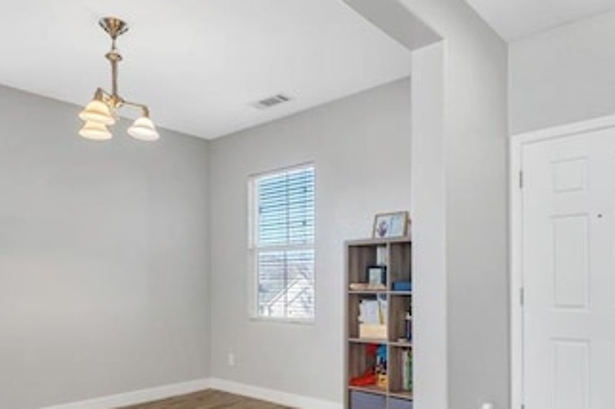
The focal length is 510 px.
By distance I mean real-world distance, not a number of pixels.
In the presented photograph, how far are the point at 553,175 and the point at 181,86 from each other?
9.44 ft

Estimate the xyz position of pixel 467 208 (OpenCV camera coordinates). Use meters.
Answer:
(0.91, 0.04, 2.92)

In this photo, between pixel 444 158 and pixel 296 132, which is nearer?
pixel 444 158

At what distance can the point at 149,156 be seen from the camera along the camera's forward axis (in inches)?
206

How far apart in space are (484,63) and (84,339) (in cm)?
390

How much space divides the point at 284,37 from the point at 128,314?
296 cm

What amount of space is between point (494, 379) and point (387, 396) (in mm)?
801

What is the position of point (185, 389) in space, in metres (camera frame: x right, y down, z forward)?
(-1.27, 1.95, 5.17)

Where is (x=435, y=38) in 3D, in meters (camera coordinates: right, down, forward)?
(0.68, -0.85, 2.85)

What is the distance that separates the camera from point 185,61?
3.90m

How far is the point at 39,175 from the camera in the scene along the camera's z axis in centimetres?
445

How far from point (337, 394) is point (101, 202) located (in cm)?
277

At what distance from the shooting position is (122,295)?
4846 mm

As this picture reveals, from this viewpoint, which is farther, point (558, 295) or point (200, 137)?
point (200, 137)

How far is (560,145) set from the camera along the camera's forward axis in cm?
319

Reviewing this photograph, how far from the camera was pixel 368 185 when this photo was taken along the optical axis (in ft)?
14.4

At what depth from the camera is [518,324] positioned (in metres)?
3.19

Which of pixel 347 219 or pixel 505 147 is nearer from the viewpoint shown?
pixel 505 147

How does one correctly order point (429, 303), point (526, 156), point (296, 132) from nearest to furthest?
point (429, 303), point (526, 156), point (296, 132)

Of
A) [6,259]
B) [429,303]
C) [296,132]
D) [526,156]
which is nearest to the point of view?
[429,303]

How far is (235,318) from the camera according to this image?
528 centimetres

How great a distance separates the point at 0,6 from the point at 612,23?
138 inches

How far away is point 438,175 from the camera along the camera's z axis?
278cm
